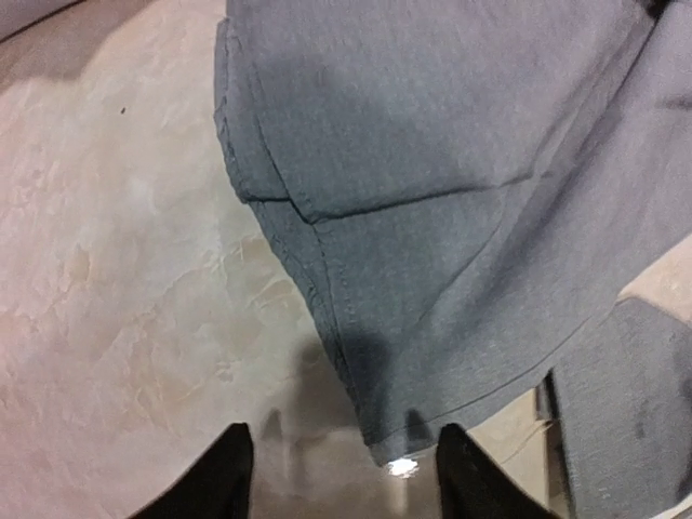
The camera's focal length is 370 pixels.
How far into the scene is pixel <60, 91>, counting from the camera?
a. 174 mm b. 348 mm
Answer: a
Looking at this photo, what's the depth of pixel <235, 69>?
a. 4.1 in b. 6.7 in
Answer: b
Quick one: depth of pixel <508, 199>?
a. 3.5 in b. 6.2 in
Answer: b
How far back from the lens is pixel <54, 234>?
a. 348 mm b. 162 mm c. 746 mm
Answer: b
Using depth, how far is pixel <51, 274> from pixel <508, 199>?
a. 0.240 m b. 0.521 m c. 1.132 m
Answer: a
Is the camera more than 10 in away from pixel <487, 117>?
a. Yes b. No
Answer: b
